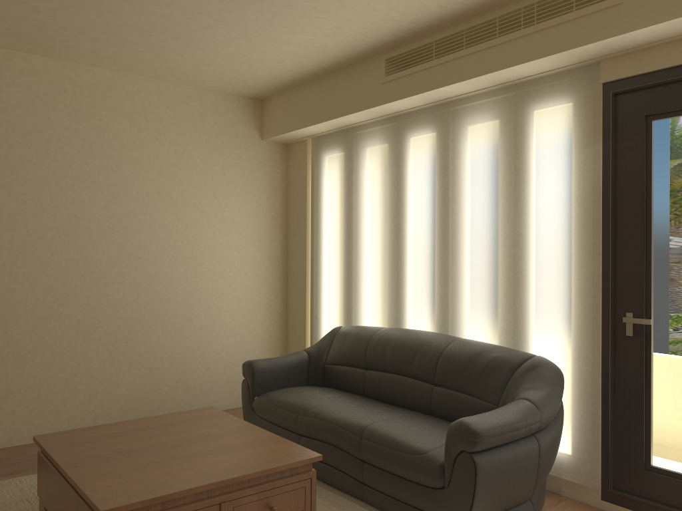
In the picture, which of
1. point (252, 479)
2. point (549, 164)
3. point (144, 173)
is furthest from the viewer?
point (144, 173)

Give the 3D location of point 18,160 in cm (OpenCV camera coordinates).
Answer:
(-245, -73, 450)

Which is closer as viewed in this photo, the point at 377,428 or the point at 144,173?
the point at 377,428

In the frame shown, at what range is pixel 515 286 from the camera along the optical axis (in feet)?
12.6

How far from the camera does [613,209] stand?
3374mm

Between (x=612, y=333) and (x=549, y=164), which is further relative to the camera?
(x=549, y=164)

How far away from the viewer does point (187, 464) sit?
2740mm

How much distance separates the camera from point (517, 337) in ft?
12.6

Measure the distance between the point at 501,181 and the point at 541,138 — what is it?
0.39 meters

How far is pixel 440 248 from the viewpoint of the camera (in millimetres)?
4368

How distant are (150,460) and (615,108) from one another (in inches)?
123

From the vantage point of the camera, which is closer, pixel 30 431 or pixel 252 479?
pixel 252 479

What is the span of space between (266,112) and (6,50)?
7.32 ft

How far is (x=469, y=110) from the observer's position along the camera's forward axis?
4.17 m

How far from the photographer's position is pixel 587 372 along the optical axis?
3467 mm

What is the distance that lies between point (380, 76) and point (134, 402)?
3384 millimetres

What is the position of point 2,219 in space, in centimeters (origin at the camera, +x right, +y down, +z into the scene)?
(-254, -27, 443)

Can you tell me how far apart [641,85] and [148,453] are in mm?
3236

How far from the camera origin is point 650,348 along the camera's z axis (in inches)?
128

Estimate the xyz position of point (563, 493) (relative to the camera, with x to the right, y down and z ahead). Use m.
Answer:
(1.35, 1.45, 3.60)

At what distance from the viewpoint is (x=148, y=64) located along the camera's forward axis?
15.6ft

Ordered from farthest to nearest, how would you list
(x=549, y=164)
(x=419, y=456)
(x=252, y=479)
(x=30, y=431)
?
1. (x=30, y=431)
2. (x=549, y=164)
3. (x=419, y=456)
4. (x=252, y=479)

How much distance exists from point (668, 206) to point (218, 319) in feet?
12.6
